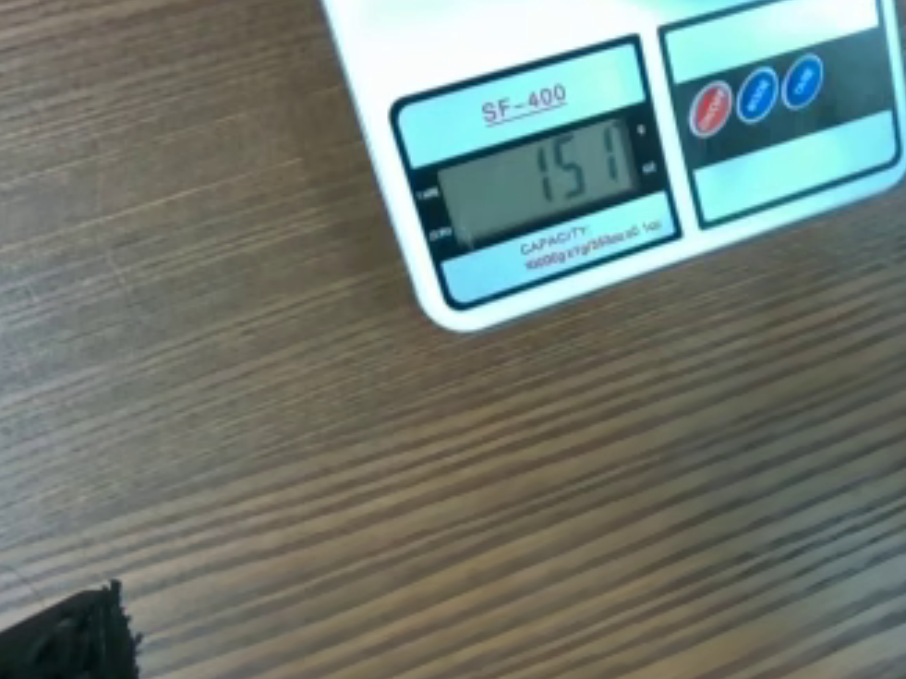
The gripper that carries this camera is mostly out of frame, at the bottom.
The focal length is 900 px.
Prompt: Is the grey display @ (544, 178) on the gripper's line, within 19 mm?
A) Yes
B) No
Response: A) Yes

